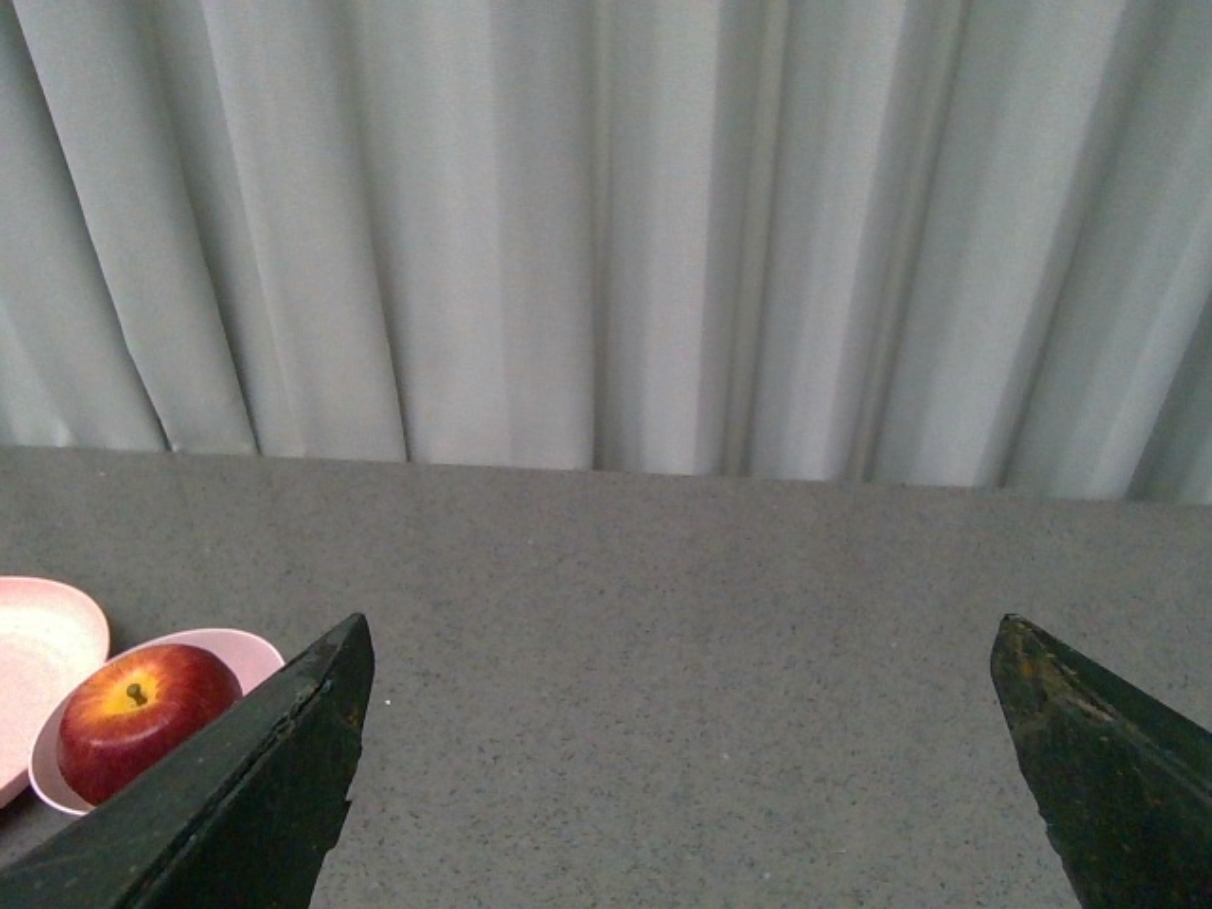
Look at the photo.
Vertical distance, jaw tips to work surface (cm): 28.9
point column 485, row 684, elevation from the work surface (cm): 0.0
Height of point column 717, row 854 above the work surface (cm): 0.0
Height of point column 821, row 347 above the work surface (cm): 11.8
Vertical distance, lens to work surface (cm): 36.0
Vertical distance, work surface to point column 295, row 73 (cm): 32.6
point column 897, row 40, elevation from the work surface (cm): 34.9
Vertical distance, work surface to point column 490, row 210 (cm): 23.2
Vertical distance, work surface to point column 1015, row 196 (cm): 24.7
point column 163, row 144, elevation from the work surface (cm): 27.7
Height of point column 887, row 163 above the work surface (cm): 26.8
